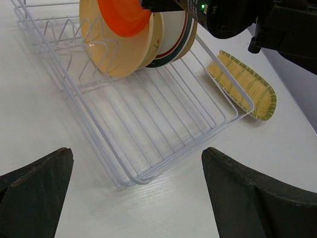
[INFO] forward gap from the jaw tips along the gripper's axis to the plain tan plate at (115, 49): 11.6 inches
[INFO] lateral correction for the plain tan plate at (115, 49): left
